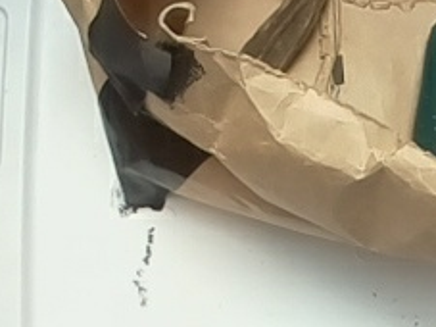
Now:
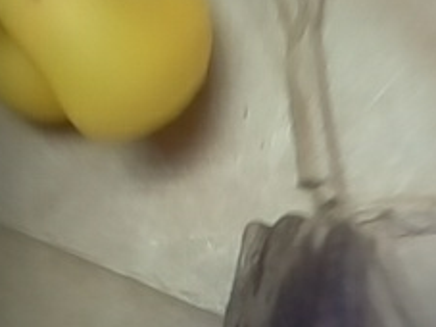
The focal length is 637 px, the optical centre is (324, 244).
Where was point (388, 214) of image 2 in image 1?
out of view
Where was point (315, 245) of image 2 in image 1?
out of view
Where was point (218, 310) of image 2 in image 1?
out of view
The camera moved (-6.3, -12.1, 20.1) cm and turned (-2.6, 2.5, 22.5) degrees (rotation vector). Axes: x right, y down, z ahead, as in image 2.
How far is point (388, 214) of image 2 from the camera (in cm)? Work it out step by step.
In image 1: out of view, so can't triangulate
Estimated depth ≈ 9.9 cm
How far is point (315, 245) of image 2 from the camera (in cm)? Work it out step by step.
In image 1: out of view, so can't triangulate
Estimated depth ≈ 9.8 cm
